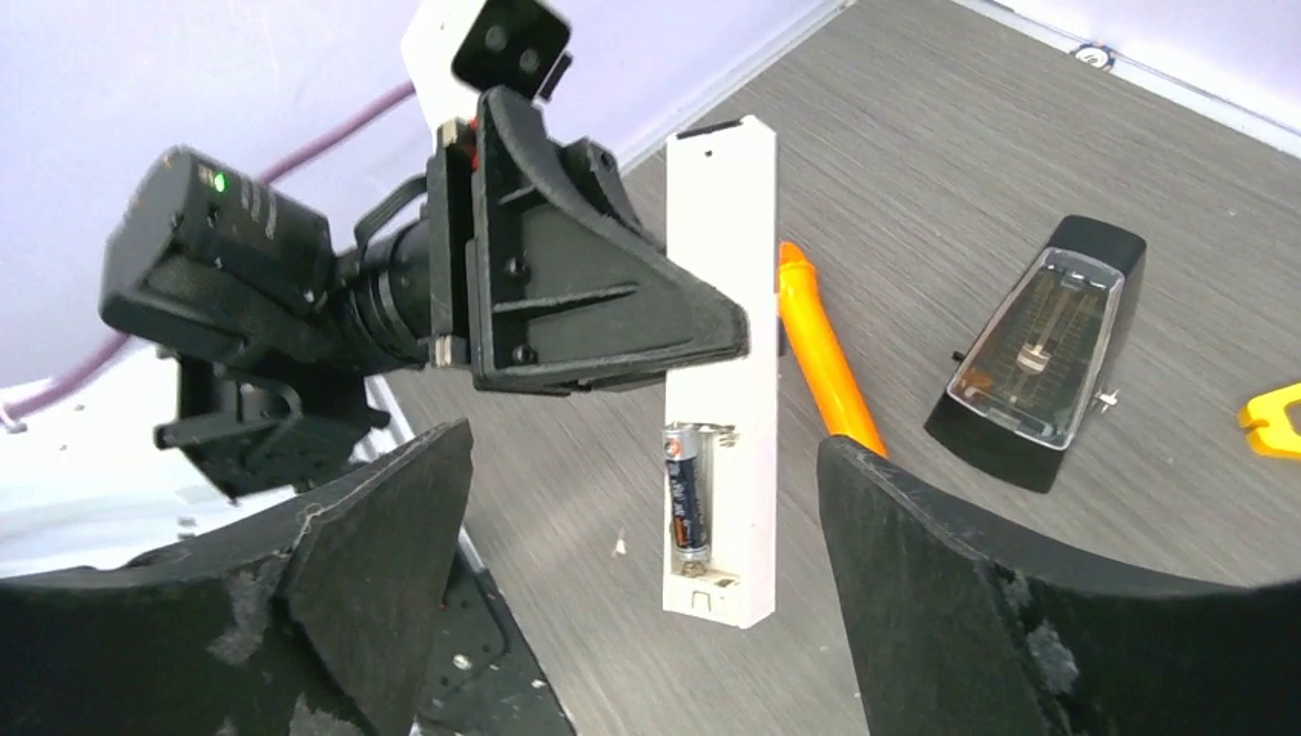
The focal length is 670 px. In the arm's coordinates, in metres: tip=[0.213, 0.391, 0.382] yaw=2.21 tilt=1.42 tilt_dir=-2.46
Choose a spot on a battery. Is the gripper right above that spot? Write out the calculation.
Battery: at (685, 443)
Going straight down, the gripper lands at: (698, 520)
Gap right in the picture ≈ -0.001 m
Gap up in the picture ≈ 0.019 m
Picture right, in the arm's axes = (cos(yaw), sin(yaw)) = (cos(2.21), sin(2.21)) = (-0.597, 0.803)
Picture up, in the arm's axes = (-sin(yaw), cos(yaw)) = (-0.803, -0.597)
Move = gap right × picture right + gap up × picture up = -0.001 × (-0.597, 0.803) + 0.019 × (-0.803, -0.597) = (-0.015, -0.012) m
New position = tip + move = (0.213, 0.391) + (-0.015, -0.012) = (0.198, 0.379) m
Length of the move = √((-0.015)² + (-0.012)²) = 0.019 m
Lined up (within 0.02 m)? 0.019 < 0.02, so yes
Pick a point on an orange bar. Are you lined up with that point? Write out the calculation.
Orange bar: at (810, 336)
Going straight down, the gripper lands at: (698, 520)
Gap right in the picture ≈ 0.036 m
Gap up in the picture ≈ 0.223 m
Picture right, in the arm's axes = (cos(yaw), sin(yaw)) = (cos(2.21), sin(2.21)) = (-0.597, 0.803)
Picture up, in the arm's axes = (-sin(yaw), cos(yaw)) = (-0.803, -0.597)
Move = gap right × picture right + gap up × picture up = 0.036 × (-0.597, 0.803) + 0.223 × (-0.803, -0.597) = (-0.201, -0.104) m
New position = tip + move = (0.213, 0.391) + (-0.201, -0.104) = (0.012, 0.287) m
Length of the move = √((-0.201)² + (-0.104)²) = 0.226 m
Lined up (within 0.02 m)? 0.226 ≥ 0.02, so no
